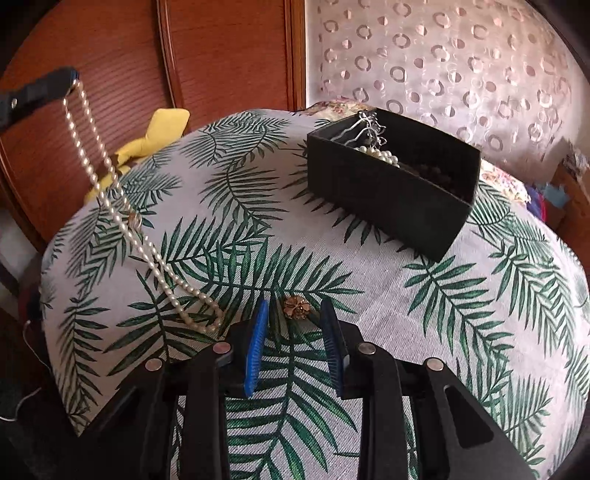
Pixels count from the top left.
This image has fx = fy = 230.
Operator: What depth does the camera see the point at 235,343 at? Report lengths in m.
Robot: ~0.08 m
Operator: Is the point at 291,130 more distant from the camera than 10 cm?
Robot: Yes
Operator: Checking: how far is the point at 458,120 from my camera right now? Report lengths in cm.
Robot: ~126 cm
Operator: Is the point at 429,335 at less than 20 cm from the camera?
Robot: Yes
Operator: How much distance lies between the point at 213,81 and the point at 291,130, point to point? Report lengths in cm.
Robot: ~75 cm
